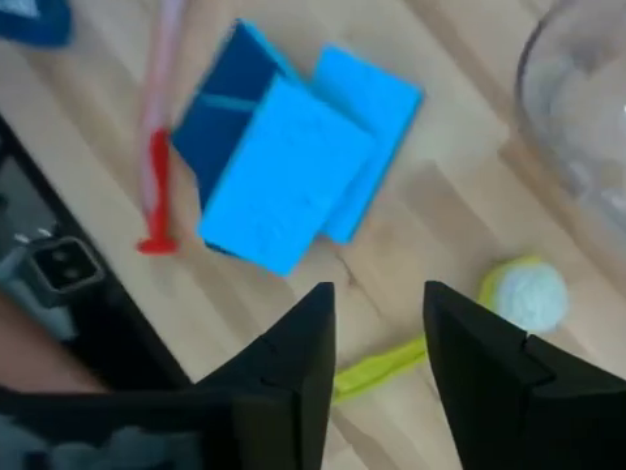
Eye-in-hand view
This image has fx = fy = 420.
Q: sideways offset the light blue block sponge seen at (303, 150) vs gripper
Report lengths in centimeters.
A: 3.6 cm to the left.
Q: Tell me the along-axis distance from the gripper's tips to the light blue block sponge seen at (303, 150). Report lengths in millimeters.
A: 139 mm.
